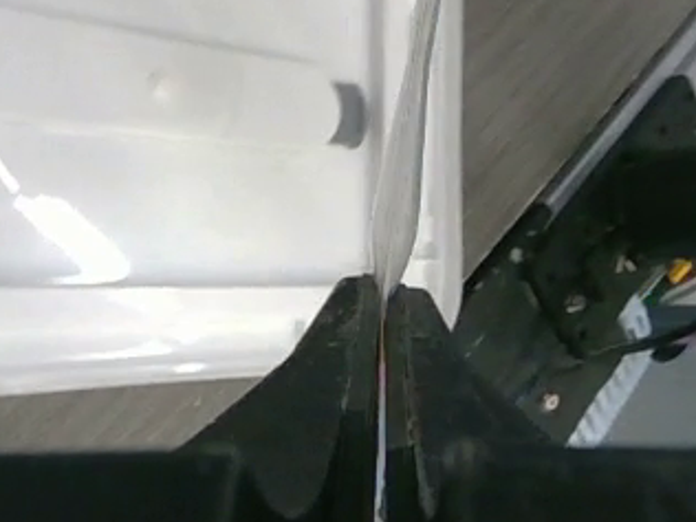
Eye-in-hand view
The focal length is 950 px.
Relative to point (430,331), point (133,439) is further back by 243mm.
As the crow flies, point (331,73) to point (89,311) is 150mm.
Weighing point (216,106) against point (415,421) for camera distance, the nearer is point (415,421).
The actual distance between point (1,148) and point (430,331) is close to 248mm.
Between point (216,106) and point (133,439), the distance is 130mm.
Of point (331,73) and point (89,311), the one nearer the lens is point (89,311).
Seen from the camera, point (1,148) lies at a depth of 324mm.
